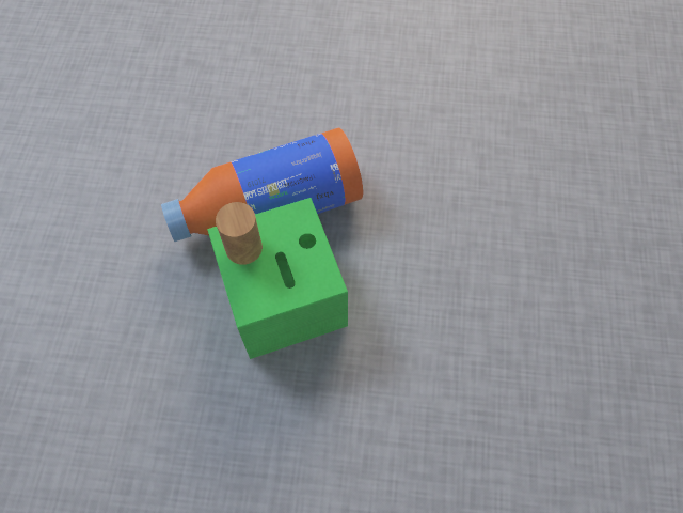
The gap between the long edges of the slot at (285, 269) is 0.7 centimeters.
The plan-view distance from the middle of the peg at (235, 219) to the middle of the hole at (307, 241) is 4.3 centimeters.
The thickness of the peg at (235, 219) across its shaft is 2.5 centimeters.
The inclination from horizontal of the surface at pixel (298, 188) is 44°.
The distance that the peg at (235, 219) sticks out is 3.9 centimeters.
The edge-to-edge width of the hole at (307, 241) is 1.2 centimeters.
